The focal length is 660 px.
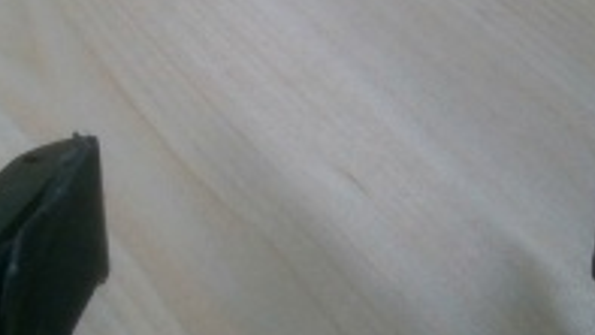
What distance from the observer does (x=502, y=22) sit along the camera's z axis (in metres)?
0.144

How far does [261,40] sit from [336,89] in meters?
0.021

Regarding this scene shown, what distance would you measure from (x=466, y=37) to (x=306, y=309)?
0.068 meters

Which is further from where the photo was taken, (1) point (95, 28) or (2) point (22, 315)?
(1) point (95, 28)

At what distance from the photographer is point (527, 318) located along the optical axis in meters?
0.123

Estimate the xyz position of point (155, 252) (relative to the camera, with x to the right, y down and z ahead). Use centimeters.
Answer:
(-2.8, 1.7, 13.2)

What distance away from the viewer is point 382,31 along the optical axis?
145 millimetres

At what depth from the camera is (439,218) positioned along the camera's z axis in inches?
5.12

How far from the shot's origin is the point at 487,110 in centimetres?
13.7

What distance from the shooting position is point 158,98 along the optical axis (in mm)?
144

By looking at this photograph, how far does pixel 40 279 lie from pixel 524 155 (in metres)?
0.096

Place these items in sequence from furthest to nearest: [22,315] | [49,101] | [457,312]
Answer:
[49,101]
[457,312]
[22,315]

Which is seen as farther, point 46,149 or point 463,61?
point 463,61

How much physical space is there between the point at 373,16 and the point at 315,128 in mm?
30

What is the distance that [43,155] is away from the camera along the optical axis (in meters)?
0.088

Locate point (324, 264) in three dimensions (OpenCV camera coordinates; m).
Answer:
(0.005, 0.019, 0.129)

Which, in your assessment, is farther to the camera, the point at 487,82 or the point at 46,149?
the point at 487,82

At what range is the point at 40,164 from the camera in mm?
85

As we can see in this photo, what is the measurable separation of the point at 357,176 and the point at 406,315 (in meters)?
0.029

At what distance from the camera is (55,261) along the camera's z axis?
0.260 feet

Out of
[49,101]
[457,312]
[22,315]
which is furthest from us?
[49,101]

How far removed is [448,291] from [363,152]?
1.26 inches

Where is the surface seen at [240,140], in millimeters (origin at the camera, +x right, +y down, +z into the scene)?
(-12, -6, 139)
